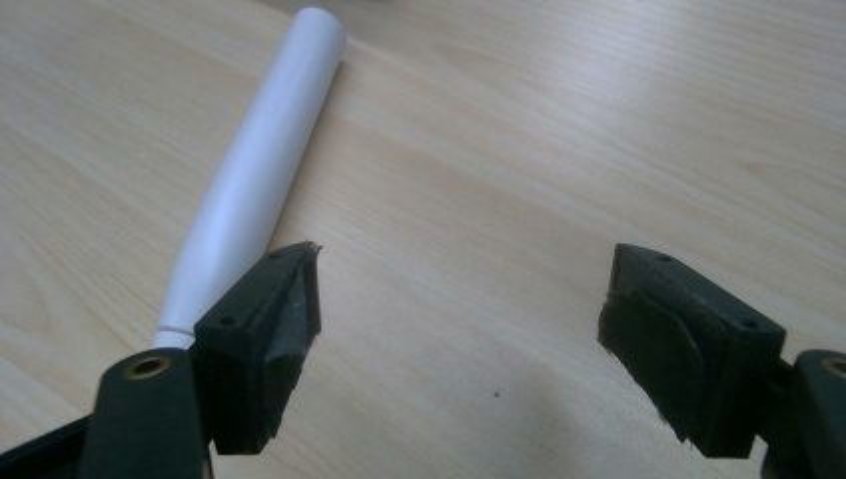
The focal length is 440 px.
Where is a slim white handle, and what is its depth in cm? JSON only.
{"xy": [236, 218], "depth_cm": 14.2}
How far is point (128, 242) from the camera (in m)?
0.160
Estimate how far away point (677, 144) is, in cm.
17.9
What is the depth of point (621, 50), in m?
0.211
